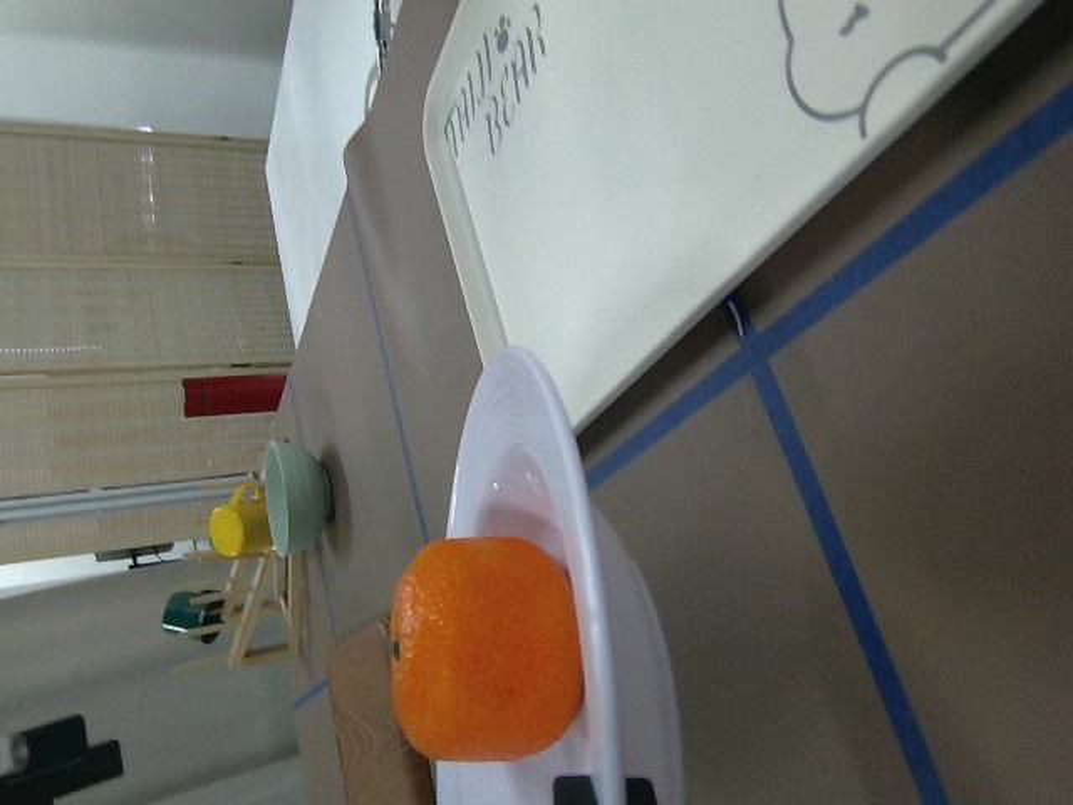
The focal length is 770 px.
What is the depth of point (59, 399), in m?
1.837
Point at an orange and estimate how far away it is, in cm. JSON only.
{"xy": [487, 649], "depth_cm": 18.3}
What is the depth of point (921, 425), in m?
0.229
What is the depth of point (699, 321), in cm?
31.2
